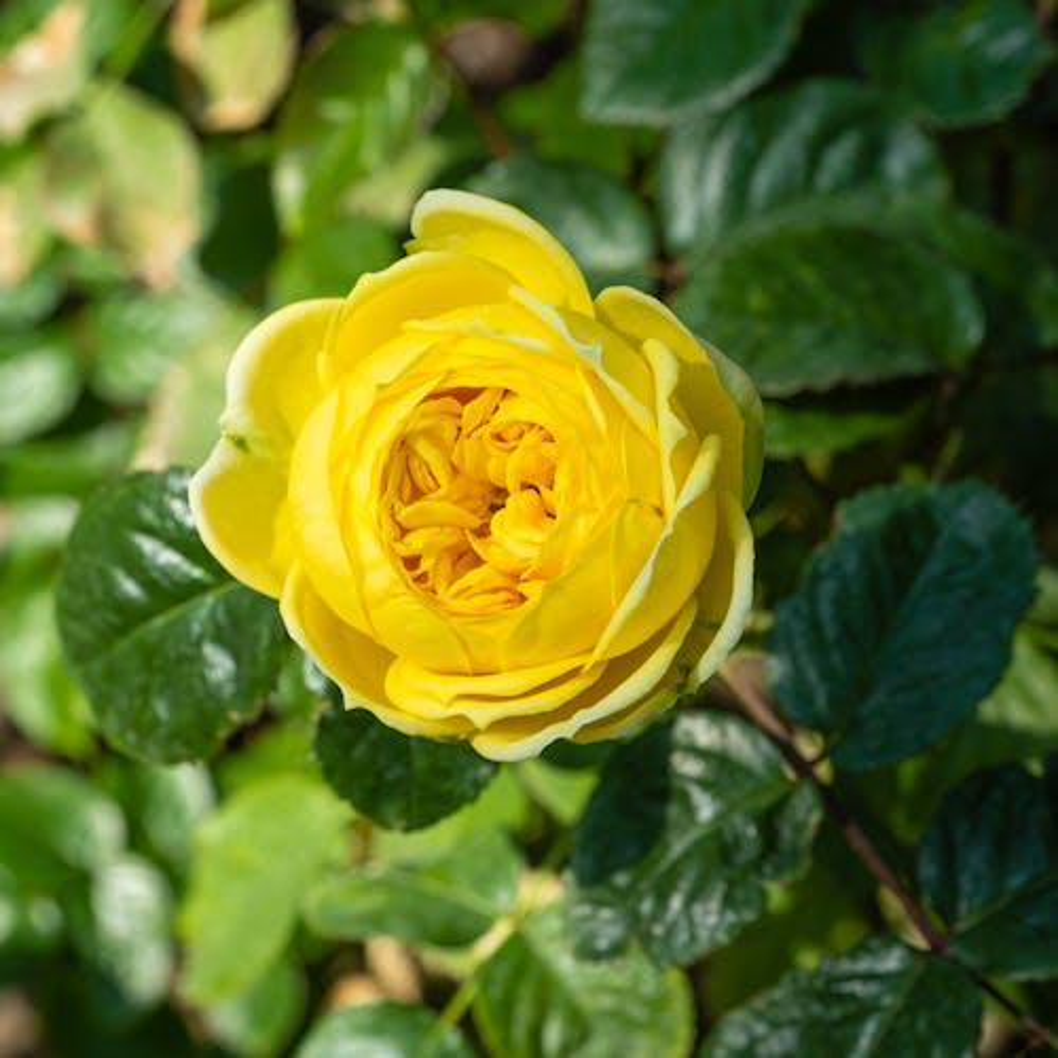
* **the outer petal at (x=261, y=445) or the green leaf at (x=832, y=307) nearer camera:** outer petal
* **breadth of the green leaf at (x=832, y=307) (cm):** 3
* **grip width for the flower core at (x=472, y=500) (cm):** 3
